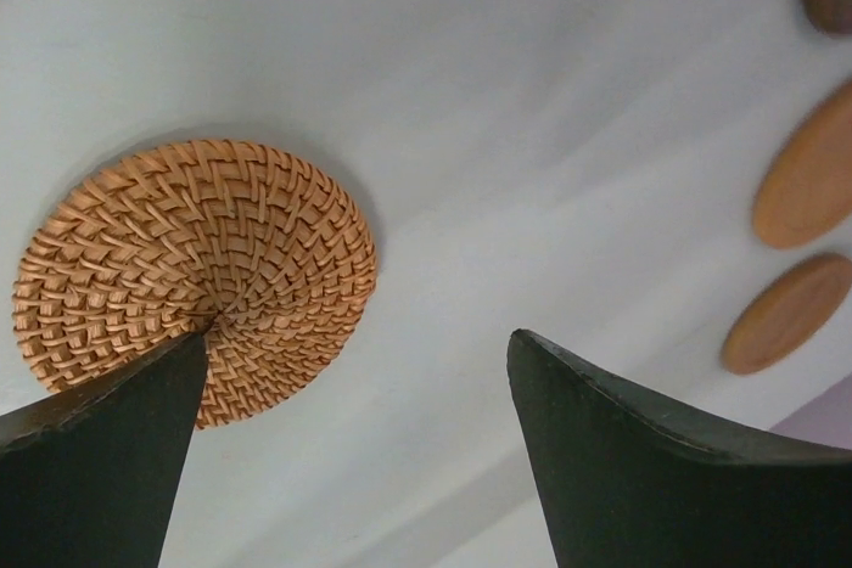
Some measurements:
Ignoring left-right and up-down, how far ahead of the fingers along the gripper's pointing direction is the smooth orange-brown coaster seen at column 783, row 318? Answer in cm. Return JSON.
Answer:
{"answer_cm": 9.5}
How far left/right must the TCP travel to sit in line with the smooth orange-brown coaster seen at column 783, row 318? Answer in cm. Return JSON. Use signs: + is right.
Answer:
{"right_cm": 25.3}
